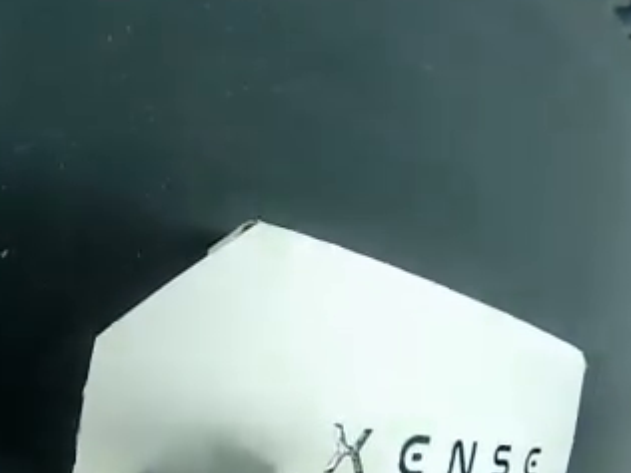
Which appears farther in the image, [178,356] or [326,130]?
[326,130]

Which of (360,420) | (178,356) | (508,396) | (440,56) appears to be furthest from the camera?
(440,56)

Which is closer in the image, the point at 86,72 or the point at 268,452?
the point at 268,452

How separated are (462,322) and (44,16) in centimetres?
21.4

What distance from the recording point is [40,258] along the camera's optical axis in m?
0.125

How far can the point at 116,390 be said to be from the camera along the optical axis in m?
0.101

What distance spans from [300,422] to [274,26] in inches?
6.59

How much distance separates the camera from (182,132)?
0.155 meters

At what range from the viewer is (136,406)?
10.1 cm

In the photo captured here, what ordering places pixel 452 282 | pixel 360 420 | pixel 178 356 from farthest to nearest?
pixel 452 282 → pixel 360 420 → pixel 178 356

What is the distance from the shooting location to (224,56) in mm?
168

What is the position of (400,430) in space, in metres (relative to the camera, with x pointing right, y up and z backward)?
(0.034, -0.067, -0.140)

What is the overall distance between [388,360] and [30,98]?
0.543 ft

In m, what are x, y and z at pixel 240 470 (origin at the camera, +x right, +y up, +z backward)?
(-0.019, -0.066, -0.106)

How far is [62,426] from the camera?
0.390ft

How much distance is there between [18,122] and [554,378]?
10.68 inches

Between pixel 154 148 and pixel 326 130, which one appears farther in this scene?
pixel 326 130

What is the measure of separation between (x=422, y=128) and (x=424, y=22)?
0.077 m

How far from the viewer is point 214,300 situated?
0.115 metres

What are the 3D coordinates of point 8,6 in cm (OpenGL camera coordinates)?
(-12.1, 11.4, -13.0)

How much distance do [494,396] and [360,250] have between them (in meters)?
0.087

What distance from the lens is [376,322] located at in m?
0.139

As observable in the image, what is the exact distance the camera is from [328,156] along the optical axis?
181mm
